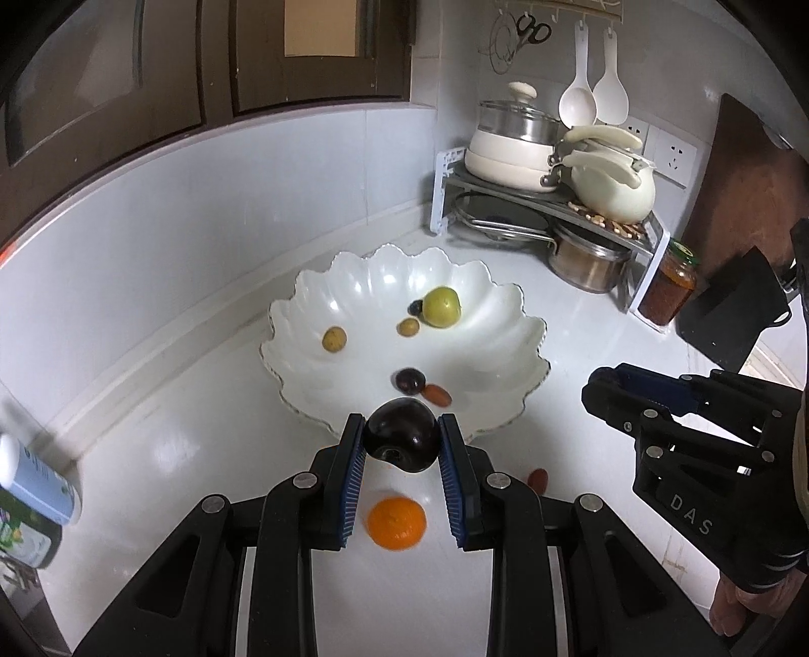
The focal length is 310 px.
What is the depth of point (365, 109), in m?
0.361
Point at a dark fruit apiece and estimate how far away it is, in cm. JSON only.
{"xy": [400, 434], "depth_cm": 10.5}
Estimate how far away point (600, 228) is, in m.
0.376
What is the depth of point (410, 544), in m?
0.195
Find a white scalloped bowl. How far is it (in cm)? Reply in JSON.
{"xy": [487, 361], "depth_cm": 33.6}
